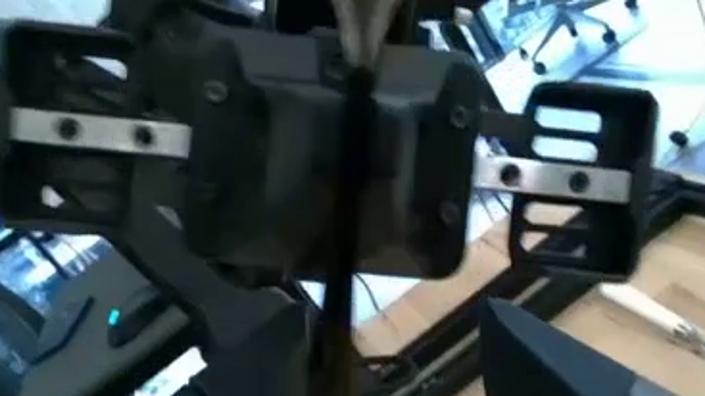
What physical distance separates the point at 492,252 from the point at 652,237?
0.502 ft

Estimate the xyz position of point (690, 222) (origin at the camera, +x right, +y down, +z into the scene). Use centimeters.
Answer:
(28.5, 2.1, 53.2)

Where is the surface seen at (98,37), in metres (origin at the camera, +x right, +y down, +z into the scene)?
(-0.070, -0.044, 0.171)

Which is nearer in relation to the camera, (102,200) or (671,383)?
(102,200)

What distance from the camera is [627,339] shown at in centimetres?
46.5

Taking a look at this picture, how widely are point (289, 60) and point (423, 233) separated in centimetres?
5.4

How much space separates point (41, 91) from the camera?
17.5 centimetres

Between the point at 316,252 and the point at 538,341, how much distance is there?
6.6cm

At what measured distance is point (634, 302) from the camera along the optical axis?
0.48 meters

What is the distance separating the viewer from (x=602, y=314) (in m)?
0.50

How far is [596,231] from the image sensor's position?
18.4cm

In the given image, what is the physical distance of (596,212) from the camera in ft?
0.60

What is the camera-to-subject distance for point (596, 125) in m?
0.19

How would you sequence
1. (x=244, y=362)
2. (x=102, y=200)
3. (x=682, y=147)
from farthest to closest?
1. (x=682, y=147)
2. (x=102, y=200)
3. (x=244, y=362)

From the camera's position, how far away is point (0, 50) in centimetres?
17.1

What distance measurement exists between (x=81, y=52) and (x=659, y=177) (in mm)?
533

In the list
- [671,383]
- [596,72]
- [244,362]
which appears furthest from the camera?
[596,72]

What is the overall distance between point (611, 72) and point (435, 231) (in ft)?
10.52

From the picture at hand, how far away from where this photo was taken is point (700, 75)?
257.7cm

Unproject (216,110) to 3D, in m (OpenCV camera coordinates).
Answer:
(-0.032, -0.020, 0.145)

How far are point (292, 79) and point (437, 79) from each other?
36 millimetres

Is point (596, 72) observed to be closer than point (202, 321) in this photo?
No

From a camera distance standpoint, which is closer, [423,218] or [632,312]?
[423,218]
